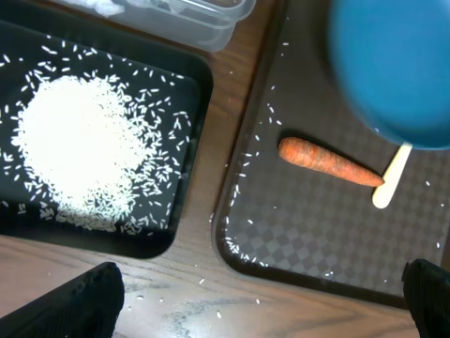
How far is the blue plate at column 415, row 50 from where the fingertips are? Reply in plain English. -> Looks like 31.0 centimetres.
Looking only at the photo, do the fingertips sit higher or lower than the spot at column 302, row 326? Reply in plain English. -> In the photo, the fingertips appear higher than the spot at column 302, row 326.
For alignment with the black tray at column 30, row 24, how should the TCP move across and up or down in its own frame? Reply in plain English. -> The gripper should go 21.0 centimetres to the left and 7.0 centimetres up.
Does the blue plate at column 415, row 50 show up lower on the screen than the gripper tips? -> No.
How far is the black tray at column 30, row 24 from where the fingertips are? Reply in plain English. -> Looks like 32.2 centimetres.
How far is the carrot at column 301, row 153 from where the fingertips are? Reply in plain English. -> Looks like 22.3 centimetres.
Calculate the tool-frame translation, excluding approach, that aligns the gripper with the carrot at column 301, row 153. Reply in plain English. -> To center the carrot at column 301, row 153 on the tool axis, the gripper moves 4.1 centimetres to the right and 4.9 centimetres down.
